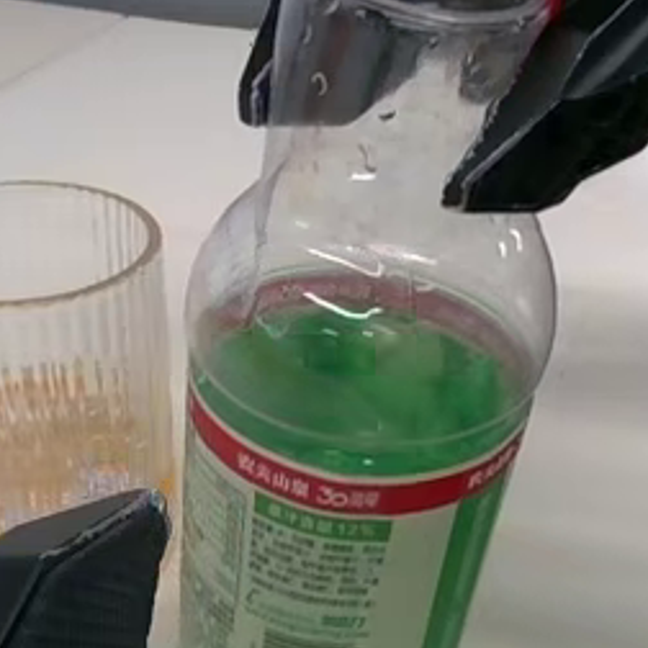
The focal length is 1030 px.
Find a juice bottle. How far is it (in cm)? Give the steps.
Position in the image: (369, 320)
Opposite edges: (192, 285), (553, 322)
Size in the image = √((553 - 192)² + (322 - 285)²) = 363 px
Actual size ≈ 6.2 cm
Depth = focal length × actual size / size in the image = 1030 × 6.2 / 363 = 17.6 cm
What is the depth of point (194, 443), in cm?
18.5
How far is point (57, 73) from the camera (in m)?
0.613
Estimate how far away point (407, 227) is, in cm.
15.8
